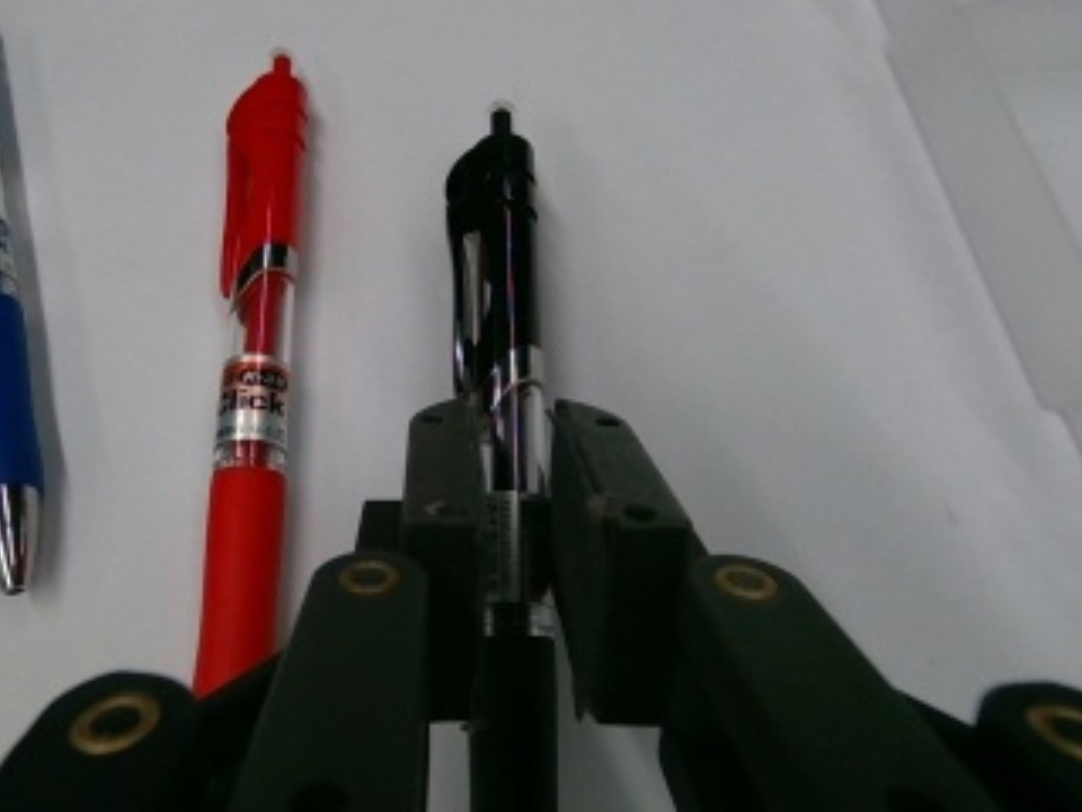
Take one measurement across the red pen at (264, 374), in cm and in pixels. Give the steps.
Real span ≈ 1.0 cm
Edges: (226, 373), (290, 376)
Span in pixels = √((290 - 226)² + (376 - 373)²) = 64 px
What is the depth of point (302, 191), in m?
0.146
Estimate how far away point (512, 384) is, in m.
0.095
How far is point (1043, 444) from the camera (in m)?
0.120
